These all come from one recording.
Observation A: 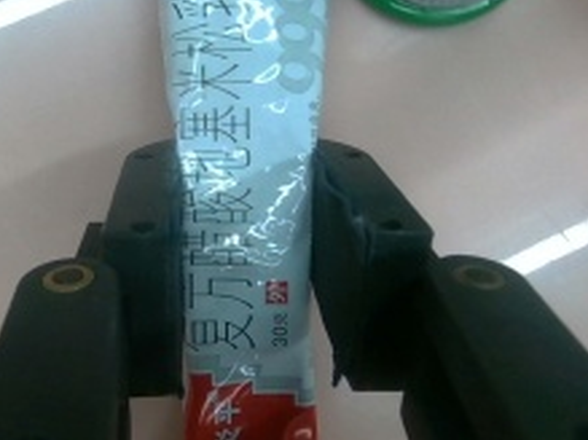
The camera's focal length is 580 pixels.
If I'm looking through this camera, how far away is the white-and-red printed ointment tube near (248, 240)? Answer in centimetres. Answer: 9.0 cm
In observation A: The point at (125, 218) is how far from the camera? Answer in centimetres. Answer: 7.4 cm
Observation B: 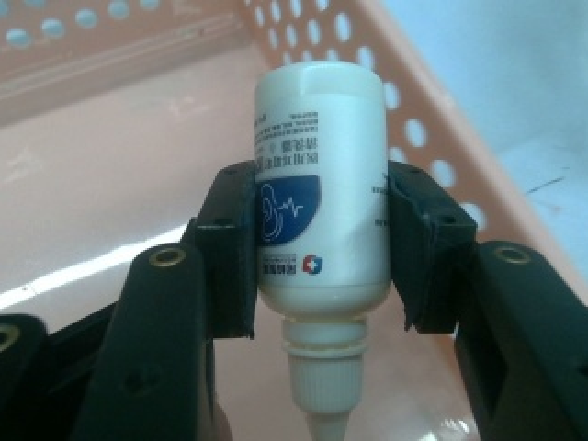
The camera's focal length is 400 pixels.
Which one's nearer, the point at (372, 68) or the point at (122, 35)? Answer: The point at (372, 68)
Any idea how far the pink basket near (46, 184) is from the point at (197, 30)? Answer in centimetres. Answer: 10.7 cm
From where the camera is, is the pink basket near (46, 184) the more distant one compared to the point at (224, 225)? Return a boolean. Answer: True
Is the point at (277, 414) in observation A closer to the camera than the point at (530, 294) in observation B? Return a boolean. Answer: False
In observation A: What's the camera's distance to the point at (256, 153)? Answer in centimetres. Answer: 8.9 cm
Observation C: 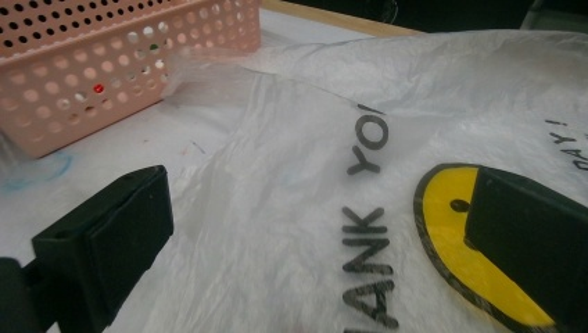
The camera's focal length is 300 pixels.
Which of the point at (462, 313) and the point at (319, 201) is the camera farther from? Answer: The point at (319, 201)
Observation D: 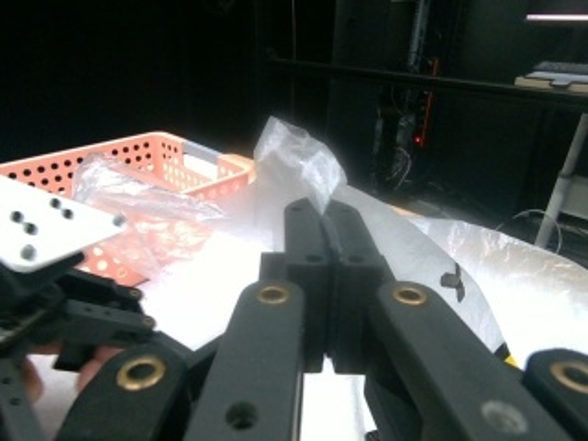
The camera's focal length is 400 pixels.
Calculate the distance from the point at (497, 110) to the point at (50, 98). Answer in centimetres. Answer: 165.7 cm
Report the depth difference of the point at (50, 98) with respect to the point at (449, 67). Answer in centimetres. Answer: -84.7 cm
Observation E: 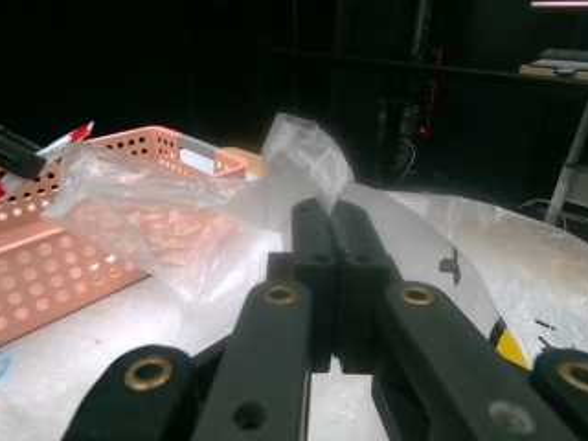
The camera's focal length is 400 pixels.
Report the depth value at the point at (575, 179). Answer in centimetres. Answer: 142.2 cm
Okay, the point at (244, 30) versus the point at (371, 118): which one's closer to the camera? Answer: The point at (244, 30)
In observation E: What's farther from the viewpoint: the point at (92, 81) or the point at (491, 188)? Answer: The point at (491, 188)
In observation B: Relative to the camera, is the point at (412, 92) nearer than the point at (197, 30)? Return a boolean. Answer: True
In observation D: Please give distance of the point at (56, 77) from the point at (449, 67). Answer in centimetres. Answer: 171.4 cm
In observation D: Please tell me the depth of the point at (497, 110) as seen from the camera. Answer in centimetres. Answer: 169.0 cm
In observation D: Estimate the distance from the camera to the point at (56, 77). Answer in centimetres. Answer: 112.1 cm
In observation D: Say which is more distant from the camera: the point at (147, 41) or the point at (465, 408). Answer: The point at (147, 41)
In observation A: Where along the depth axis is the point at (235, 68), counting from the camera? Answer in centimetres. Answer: 8.8 cm
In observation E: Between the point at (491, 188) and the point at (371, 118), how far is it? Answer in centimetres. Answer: 61.7 cm
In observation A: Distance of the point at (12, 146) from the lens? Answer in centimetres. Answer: 10.1 cm
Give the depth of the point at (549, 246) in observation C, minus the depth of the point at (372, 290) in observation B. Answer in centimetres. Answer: -2.7 cm
